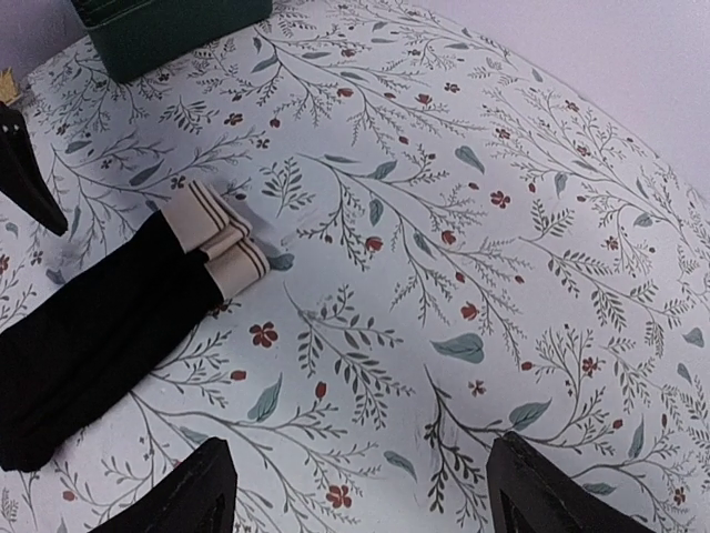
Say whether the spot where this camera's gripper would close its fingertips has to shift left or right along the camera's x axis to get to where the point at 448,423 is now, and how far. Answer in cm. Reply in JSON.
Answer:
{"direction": "right", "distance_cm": 5.2}

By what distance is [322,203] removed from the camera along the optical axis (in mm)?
267

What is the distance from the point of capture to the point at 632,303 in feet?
0.795

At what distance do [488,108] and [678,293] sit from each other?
0.820 feet

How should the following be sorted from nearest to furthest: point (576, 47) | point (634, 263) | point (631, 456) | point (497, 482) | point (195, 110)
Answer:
point (497, 482) → point (631, 456) → point (634, 263) → point (195, 110) → point (576, 47)

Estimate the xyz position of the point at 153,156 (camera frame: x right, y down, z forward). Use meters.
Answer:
(-0.175, -0.093, 0.285)

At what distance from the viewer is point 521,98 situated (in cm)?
34.6

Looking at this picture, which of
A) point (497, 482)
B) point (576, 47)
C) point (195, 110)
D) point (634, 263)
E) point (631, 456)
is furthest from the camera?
point (576, 47)

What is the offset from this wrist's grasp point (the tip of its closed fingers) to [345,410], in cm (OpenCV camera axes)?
(-0.8, 3.1, 11.0)

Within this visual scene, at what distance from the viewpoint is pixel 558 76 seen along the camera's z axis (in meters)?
0.375

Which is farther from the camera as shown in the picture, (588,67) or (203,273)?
(588,67)

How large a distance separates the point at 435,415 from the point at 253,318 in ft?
0.406

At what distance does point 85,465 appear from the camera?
0.171m

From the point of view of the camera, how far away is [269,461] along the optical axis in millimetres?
187

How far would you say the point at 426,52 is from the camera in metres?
0.373

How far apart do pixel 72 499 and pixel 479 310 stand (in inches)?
11.60

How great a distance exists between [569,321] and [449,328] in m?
0.091

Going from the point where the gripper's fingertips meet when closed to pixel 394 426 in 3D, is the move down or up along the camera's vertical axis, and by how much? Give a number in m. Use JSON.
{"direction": "down", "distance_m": 0.040}

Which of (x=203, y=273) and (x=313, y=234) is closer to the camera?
(x=203, y=273)

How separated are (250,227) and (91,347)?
12.9 cm

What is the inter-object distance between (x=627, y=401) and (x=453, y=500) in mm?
143

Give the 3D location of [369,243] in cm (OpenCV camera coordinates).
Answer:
(0.9, -1.3, 25.4)

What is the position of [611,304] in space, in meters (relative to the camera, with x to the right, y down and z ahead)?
(0.194, 0.031, 0.241)

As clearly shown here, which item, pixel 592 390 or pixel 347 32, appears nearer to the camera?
pixel 592 390

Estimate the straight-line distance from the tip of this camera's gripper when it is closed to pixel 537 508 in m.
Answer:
0.048

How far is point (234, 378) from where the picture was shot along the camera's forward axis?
0.207 meters

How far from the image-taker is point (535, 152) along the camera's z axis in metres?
0.307
